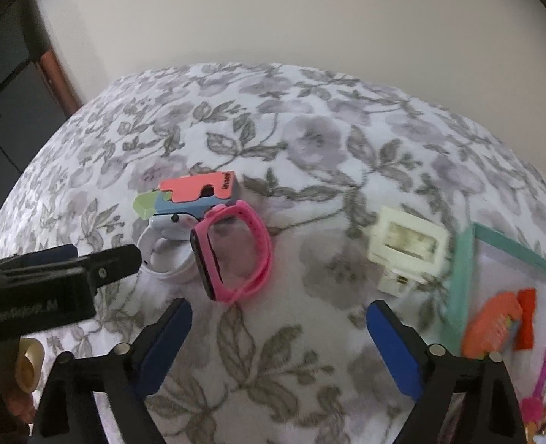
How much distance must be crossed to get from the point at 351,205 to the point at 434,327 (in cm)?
11.4

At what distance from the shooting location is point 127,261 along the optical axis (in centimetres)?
11.8

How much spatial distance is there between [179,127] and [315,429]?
1.091ft

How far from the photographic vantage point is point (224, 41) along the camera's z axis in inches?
14.41

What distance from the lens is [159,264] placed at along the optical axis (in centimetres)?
16.9

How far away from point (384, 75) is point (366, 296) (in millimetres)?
338

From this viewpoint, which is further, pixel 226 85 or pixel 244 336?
pixel 226 85

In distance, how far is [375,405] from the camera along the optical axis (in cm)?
10.1

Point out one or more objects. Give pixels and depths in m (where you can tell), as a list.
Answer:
- teal-rimmed tray (459, 271): 0.123 m
- cream clip (406, 256): 0.127 m
- red tube (526, 316)
- pink watch (235, 252): 0.169 m
- orange comb (494, 324)
- white watch band (163, 259)

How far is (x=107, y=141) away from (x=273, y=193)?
12.08 inches

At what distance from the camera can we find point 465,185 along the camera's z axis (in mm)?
178

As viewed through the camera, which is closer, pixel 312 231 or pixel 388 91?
pixel 312 231

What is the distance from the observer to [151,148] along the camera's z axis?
0.254 meters

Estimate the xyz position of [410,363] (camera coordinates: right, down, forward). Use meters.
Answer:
(0.050, 0.050, 0.062)

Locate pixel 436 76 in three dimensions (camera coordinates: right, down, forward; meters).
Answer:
(0.243, -0.224, 0.237)

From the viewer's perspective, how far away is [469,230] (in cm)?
12.4

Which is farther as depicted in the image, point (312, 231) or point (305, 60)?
point (305, 60)

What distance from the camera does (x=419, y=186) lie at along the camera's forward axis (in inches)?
7.18
